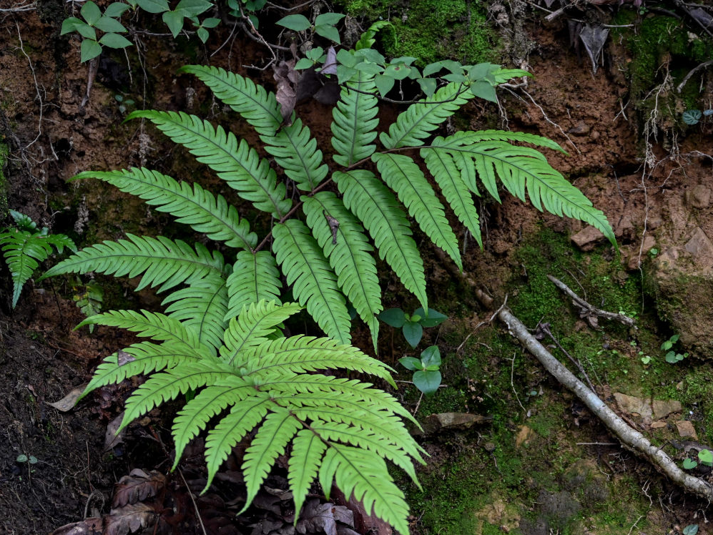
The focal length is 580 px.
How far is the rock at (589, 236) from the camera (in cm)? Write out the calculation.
Edges: (578, 247), (597, 229)
Actual size: about 17.3 cm
Size in the image = sqrt((597 - 578)^2 + (247 - 229)^2) = 26 px
Distance from the camera = focal length * actual size / size in the image = 580 * 17.3 / 26 = 385.9 cm
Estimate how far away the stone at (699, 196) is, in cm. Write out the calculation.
Edges: (685, 196), (710, 196)
Actual size: about 15.8 cm
Size in the image = 710 - 685 = 25 px
Distance from the camera = focal length * actual size / size in the image = 580 * 15.8 / 25 = 366.6 cm
